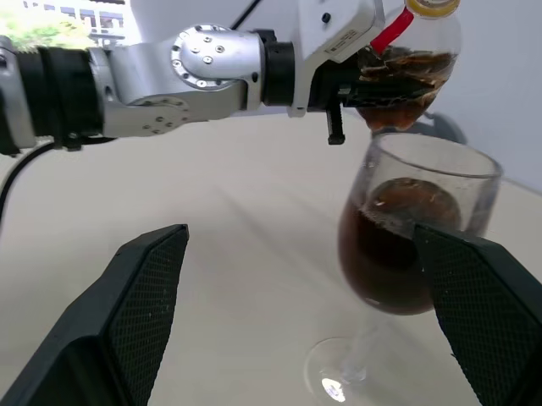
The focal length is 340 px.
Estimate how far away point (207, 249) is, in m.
0.356
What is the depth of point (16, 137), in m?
0.210
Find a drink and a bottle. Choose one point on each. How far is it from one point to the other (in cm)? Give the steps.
Drink: pixel (411, 76), depth ≈ 24.5 cm
Bottle: pixel (394, 101), depth ≈ 26.4 cm
Gap across the image ≈ 1.3 cm
Depth gap = 26.4 − 24.5 = 1.9 cm
Straight-line distance = √(gap across the image² + depth gap²) = √(1.3² + 1.9²) = 2.3 cm
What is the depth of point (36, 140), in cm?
22.1
